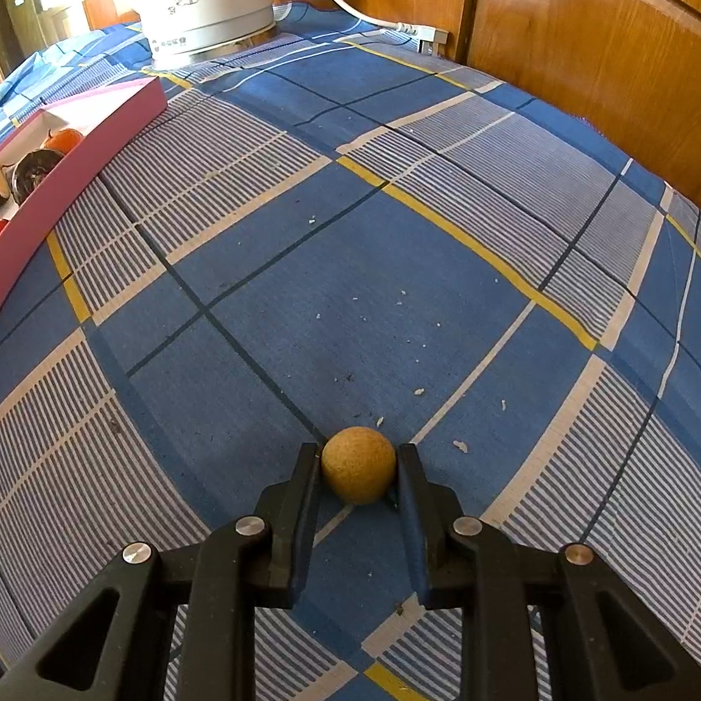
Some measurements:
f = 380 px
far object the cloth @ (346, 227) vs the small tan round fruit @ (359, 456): the cloth
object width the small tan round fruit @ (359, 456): 2.3 centimetres
